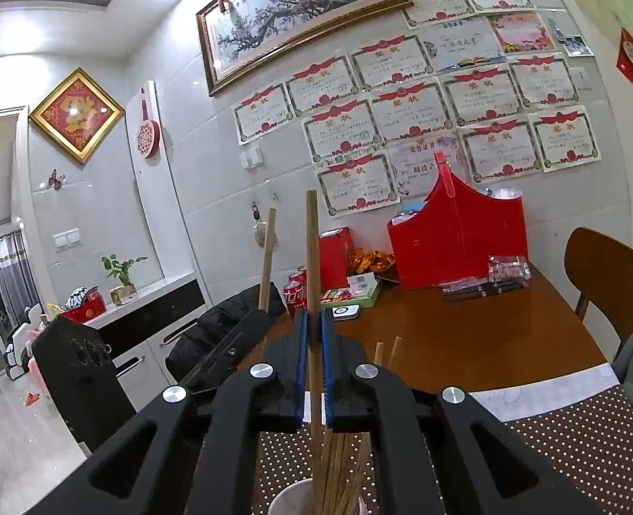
Find any certificates. Give the pixel, then the depth in millimetres. -> (409, 102), 816 millimetres
Could you tell me how far apart the surface at (372, 259) and the surface at (537, 195) really are? Answer in millimetres. -> 641
Let me check the distance from the surface at (344, 225) to the surface at (127, 43). Answer in millimetres. -> 2001
